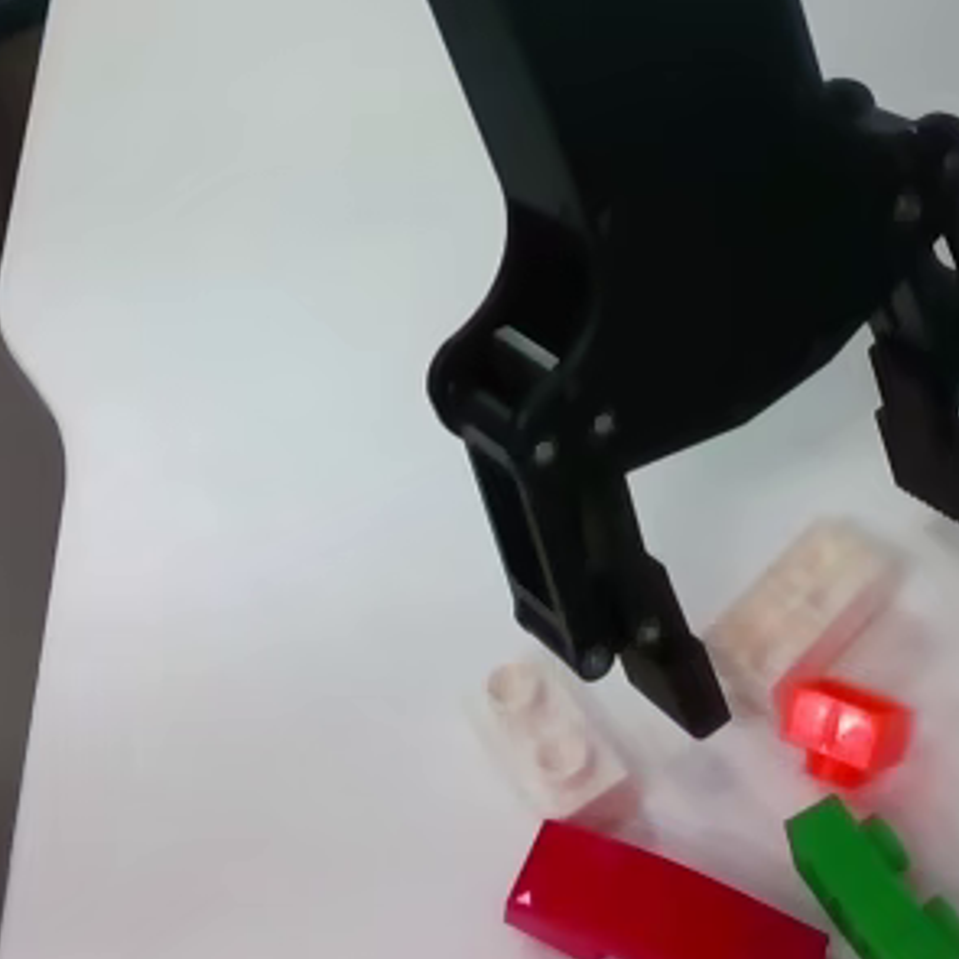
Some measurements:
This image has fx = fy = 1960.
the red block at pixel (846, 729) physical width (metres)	0.021
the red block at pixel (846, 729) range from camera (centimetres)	31.1
